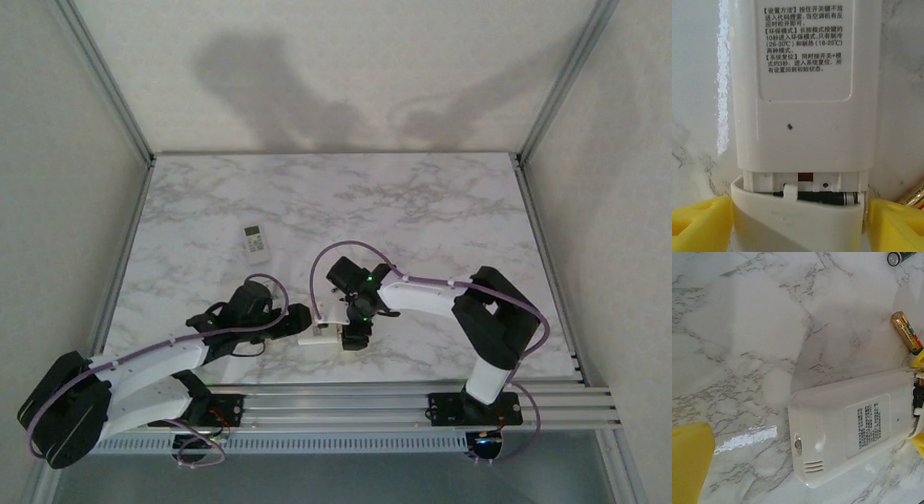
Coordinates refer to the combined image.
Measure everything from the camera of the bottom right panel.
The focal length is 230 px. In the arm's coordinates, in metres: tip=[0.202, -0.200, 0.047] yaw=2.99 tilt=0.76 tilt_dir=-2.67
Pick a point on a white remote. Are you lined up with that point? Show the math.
White remote: pixel (859, 427)
Going straight down, the gripper lands at: (787, 417)
Offset right in the picture ~ 0.042 m
Offset up in the picture ~ -0.012 m
Picture right, in the arm's axes = (cos(yaw), sin(yaw)) = (cos(2.99), sin(2.99)) = (-0.989, 0.151)
Picture up, in the arm's axes = (-sin(yaw), cos(yaw)) = (-0.151, -0.989)
Move = offset right * picture right + offset up * picture up = 0.042 * (-0.989, 0.151) + (-0.012) * (-0.151, -0.989) = (-0.040, 0.018) m
Goal = tip + move = (0.202, -0.200) + (-0.040, 0.018) = (0.162, -0.182) m
Length of the move = sqrt((-0.040)**2 + 0.018**2) = 0.044 m
Lined up (within 0.02 m)? 0.044 >= 0.02, so no
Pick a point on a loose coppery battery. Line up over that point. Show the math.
Loose coppery battery: pixel (907, 331)
Going straight down, the gripper lands at: (787, 417)
Offset right in the picture ~ 0.100 m
Offset up in the picture ~ 0.049 m
Picture right, in the arm's axes = (cos(yaw), sin(yaw)) = (cos(2.99), sin(2.99)) = (-0.989, 0.151)
Picture up, in the arm's axes = (-sin(yaw), cos(yaw)) = (-0.151, -0.989)
Move = offset right * picture right + offset up * picture up = 0.100 * (-0.989, 0.151) + 0.049 * (-0.151, -0.989) = (-0.106, -0.033) m
Goal = tip + move = (0.202, -0.200) + (-0.106, -0.033) = (0.096, -0.233) m
Length of the move = sqrt((-0.106)**2 + (-0.033)**2) = 0.111 m
Lined up to begin with (within 0.02 m)? 0.111 >= 0.02, so no
